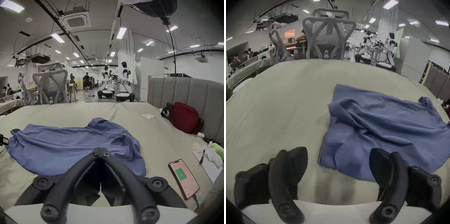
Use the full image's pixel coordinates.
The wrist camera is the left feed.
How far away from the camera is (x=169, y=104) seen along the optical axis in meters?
0.52

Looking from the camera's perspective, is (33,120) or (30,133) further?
(33,120)

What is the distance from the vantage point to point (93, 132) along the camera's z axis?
1.268 feet

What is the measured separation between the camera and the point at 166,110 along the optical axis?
0.59 metres

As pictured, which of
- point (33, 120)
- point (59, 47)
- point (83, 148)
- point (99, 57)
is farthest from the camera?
point (99, 57)

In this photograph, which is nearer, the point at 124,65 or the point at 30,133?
the point at 30,133

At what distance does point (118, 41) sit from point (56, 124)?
6826mm

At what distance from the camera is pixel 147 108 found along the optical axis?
0.82 meters

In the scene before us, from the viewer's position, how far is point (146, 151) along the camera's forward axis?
0.29 m

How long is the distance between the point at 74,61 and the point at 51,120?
8019 millimetres

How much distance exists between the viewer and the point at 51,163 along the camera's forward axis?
0.19 meters

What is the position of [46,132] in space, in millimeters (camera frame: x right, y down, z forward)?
(-354, 111, 343)

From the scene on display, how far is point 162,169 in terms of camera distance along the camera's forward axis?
204 mm

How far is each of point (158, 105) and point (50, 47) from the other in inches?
327.54

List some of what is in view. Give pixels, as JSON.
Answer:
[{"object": "phone", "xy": [183, 177]}, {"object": "grey padded headboard", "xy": [204, 97]}, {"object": "red bag", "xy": [184, 116]}]

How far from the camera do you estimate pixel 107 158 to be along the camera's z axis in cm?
7.8

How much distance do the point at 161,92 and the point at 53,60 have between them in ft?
25.39

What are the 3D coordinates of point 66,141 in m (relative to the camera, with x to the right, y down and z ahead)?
(-0.197, 0.131, 0.314)
